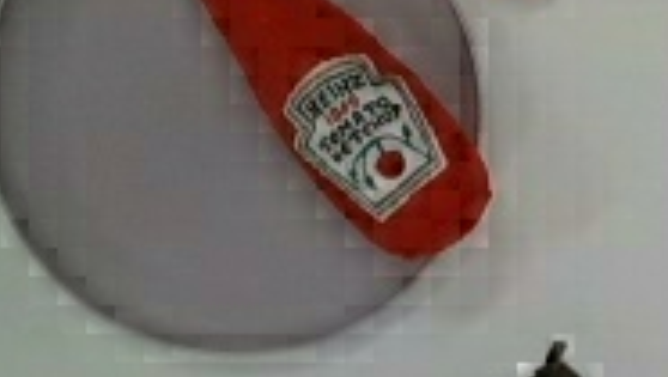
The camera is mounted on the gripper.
In this picture, how far from the camera is the point at [518, 156]? Roughly is fine. Write numbers in words.
fifty-four centimetres

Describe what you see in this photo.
A red item shaped like a ketchup bottle, with a Heinz tomato ketchup label, lies across a round grey surface that looks like a plate or disc. The round piece rests on a pale, whitish surface. A small dark object pokes into view at the bottom right edge.

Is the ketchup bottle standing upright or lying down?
Lying down

Distance of the ketchup @ [342, 120] from the lens? Roughly is fine. Write numbers in words.
forty-nine centimetres

